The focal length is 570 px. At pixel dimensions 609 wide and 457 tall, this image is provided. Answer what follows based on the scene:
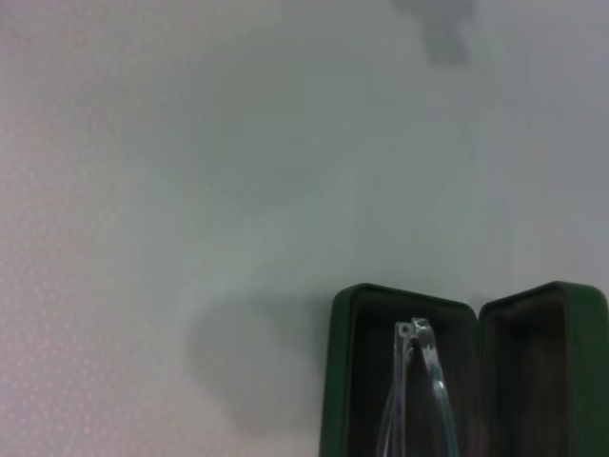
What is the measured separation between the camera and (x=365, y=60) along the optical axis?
0.285 m

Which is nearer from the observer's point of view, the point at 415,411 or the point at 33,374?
the point at 33,374

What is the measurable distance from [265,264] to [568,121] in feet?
0.725

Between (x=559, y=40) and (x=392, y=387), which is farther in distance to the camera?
(x=559, y=40)

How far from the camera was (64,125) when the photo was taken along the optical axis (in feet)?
0.692

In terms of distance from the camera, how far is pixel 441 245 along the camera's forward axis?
272mm

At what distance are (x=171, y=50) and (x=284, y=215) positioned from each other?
0.268ft

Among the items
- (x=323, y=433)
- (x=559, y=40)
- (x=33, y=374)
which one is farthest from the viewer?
(x=559, y=40)

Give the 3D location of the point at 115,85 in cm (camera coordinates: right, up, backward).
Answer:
(-7.5, 5.6, -22.3)

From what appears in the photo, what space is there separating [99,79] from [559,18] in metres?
0.301

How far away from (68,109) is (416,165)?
0.154 meters

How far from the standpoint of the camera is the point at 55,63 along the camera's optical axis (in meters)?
0.215

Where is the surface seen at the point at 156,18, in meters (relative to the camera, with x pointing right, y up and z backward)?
(-0.063, 0.087, -0.238)

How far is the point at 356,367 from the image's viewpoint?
0.223 metres

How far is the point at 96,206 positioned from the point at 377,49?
0.527ft

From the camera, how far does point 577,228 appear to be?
0.318 meters

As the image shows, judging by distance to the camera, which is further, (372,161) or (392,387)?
(372,161)

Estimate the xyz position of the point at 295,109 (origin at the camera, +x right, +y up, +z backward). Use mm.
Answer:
(-7, 53, -254)

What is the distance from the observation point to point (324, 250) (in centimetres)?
24.4

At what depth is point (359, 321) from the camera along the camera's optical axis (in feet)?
0.756

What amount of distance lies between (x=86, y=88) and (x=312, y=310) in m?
0.122

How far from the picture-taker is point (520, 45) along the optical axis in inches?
13.77

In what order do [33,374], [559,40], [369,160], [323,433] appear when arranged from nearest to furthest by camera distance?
[33,374]
[323,433]
[369,160]
[559,40]
